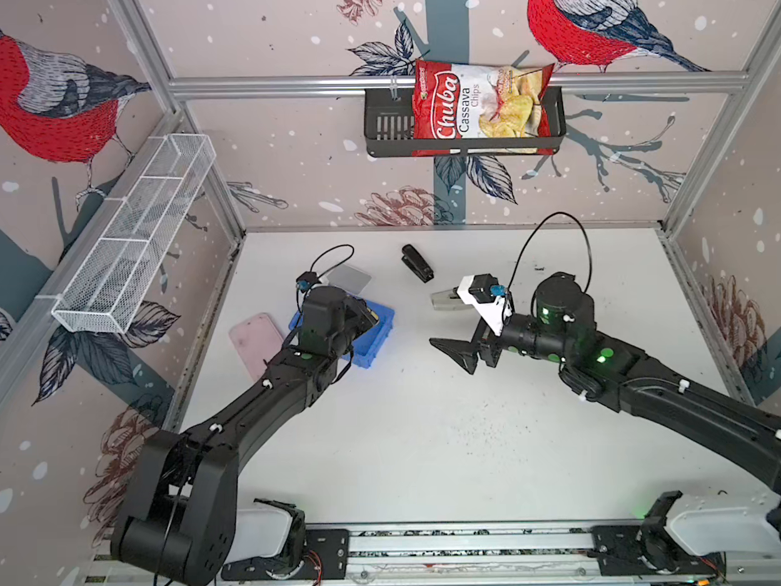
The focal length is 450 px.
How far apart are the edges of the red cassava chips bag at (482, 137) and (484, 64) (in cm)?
13.4
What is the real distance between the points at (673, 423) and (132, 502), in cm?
56.5
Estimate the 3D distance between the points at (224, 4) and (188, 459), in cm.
79.8
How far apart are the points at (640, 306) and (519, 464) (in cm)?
48.7
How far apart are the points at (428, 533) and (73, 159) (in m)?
0.849
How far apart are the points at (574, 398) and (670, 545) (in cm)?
31.1
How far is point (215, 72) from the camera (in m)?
0.936
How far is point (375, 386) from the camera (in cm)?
99.1
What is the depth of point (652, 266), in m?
1.169
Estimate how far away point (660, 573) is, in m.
0.719
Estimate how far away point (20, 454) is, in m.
0.625
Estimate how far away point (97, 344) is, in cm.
77.2
